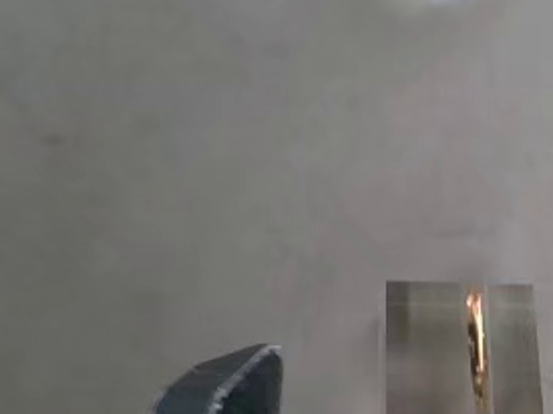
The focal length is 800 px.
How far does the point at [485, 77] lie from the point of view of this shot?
about 20.3 cm
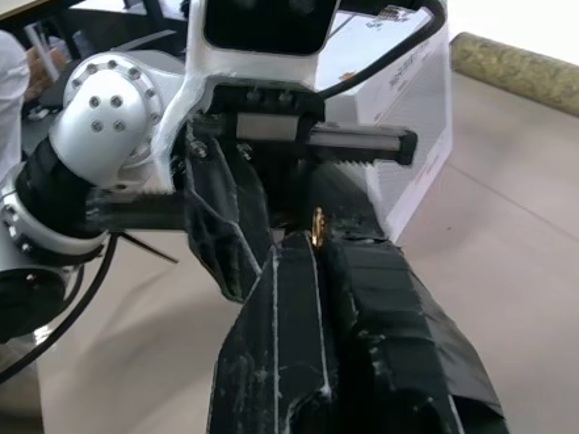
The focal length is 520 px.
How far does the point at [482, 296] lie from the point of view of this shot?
about 35.9 cm
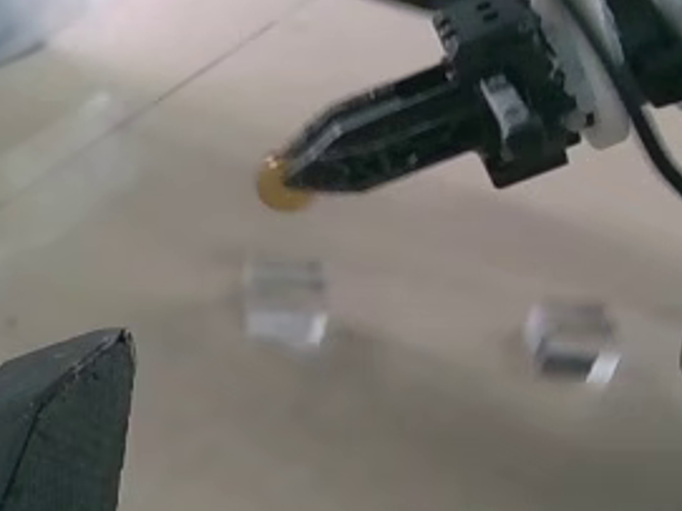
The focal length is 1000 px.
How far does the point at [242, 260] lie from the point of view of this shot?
about 40.6 cm
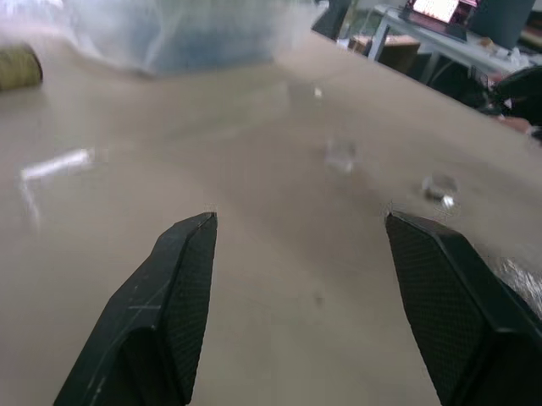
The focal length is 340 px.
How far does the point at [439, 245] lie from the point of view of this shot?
about 7.2 cm
